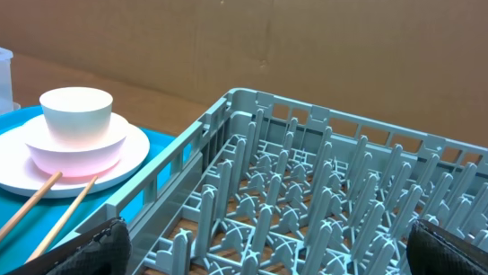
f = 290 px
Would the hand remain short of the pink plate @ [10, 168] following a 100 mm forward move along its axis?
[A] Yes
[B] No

A

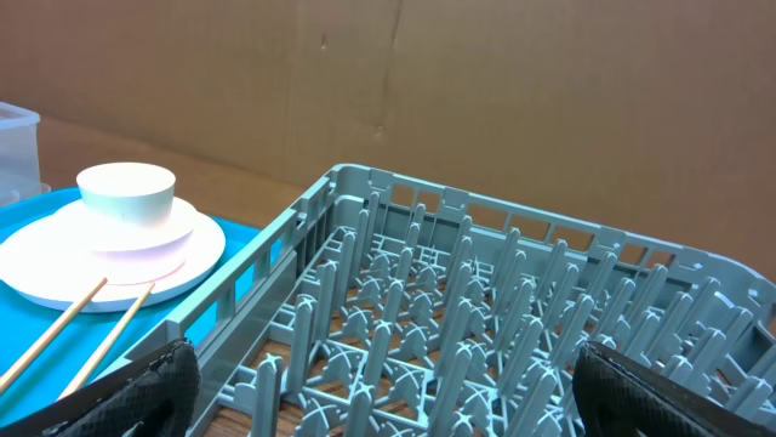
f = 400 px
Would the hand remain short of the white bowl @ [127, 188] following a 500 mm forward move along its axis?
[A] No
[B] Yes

A

